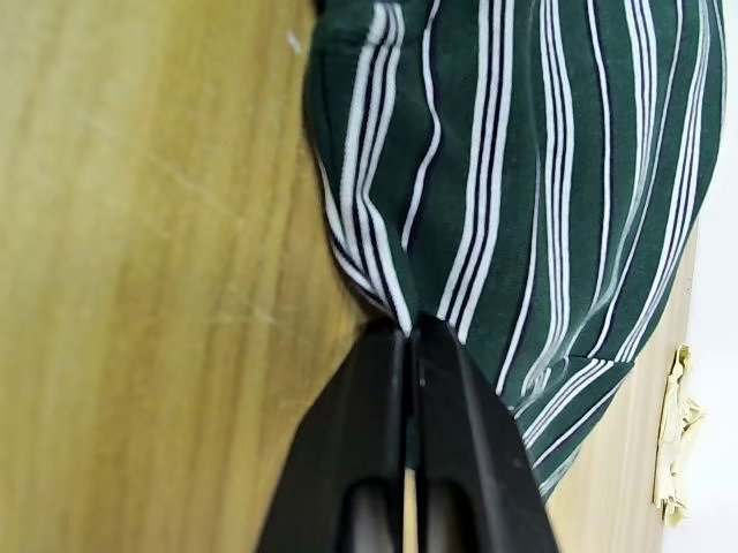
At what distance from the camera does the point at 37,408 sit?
0.198ft

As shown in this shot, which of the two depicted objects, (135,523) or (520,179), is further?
(520,179)

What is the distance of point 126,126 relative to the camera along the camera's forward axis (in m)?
0.066

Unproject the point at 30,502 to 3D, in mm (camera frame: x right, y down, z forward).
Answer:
(-61, 37, 60)

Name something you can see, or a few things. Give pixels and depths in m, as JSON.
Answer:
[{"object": "fabric", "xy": [404, 265], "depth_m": 0.093}]

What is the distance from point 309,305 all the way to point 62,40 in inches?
2.63

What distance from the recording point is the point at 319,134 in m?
0.085

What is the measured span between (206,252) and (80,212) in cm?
2.1

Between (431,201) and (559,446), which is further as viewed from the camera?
(559,446)

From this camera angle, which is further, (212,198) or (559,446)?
(559,446)

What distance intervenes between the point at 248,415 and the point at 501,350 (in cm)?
8.1

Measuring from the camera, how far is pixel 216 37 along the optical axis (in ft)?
0.237

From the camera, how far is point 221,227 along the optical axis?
75 mm

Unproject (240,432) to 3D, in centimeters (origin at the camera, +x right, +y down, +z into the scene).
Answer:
(-3.2, 3.2, 8.2)

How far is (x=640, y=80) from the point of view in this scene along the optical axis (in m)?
0.149

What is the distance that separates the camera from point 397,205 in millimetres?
94

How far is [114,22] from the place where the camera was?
0.063 metres

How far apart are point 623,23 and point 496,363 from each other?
14.9 centimetres
